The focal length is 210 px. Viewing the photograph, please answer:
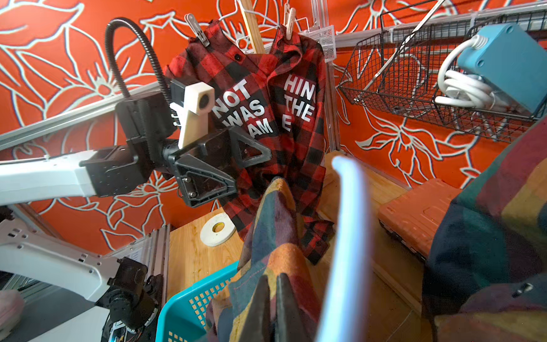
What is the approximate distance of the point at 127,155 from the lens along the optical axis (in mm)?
326

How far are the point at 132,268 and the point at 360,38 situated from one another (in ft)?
2.560

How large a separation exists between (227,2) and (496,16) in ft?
1.969

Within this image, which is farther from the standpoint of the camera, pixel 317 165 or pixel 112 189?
pixel 317 165

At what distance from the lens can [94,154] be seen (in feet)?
1.082

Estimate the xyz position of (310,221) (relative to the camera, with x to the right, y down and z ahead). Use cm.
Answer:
(9.8, 12.4, 56.1)

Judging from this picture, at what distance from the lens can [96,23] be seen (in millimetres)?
517

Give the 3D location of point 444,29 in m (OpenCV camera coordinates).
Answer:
(0.319, -0.245, 0.384)

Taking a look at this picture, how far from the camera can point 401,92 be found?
53.8cm

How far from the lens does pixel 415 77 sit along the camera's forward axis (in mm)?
498

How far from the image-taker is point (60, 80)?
0.533 metres

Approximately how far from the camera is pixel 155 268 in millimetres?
636

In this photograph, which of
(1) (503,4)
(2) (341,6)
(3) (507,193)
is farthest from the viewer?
(2) (341,6)

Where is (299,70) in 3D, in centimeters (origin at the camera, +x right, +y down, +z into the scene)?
(6.1, -21.9, 48.8)

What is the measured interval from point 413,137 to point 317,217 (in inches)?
13.24

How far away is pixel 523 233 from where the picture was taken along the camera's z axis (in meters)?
0.182

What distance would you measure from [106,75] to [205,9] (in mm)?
317

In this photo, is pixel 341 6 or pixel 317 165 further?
pixel 341 6

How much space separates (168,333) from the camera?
37.4cm

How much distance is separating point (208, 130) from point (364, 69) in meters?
0.534

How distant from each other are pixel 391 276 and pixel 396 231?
0.093 metres

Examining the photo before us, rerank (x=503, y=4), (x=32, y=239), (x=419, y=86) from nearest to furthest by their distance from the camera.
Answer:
(x=503, y=4) < (x=32, y=239) < (x=419, y=86)

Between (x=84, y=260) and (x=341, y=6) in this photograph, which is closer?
(x=84, y=260)
